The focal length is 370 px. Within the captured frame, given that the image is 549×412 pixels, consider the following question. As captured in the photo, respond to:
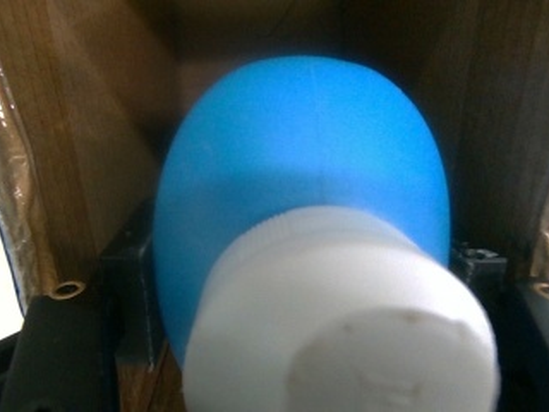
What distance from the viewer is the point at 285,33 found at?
0.21 m

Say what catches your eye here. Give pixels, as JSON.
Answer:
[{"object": "white cap", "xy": [342, 320]}, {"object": "blue bottle", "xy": [304, 163]}]

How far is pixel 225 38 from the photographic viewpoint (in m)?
0.21

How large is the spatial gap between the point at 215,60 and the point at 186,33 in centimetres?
2.2

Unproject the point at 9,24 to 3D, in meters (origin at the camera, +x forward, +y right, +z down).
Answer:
(0.061, -0.046, -0.031)

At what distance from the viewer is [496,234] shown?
0.245 feet

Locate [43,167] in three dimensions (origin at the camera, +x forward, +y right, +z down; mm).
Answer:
(69, -45, -8)

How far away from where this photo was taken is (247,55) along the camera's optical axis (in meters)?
0.21

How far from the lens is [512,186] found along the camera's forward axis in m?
0.08

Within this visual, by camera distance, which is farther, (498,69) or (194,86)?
(194,86)

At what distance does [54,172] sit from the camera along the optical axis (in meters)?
0.07

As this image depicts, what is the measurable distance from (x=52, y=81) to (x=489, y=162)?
0.10 m

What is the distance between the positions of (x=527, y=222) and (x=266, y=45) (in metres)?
0.18

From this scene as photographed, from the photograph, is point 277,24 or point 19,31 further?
point 277,24

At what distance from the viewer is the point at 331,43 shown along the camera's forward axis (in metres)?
0.21

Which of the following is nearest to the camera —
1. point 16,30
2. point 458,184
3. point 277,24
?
point 16,30

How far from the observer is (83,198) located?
85 mm
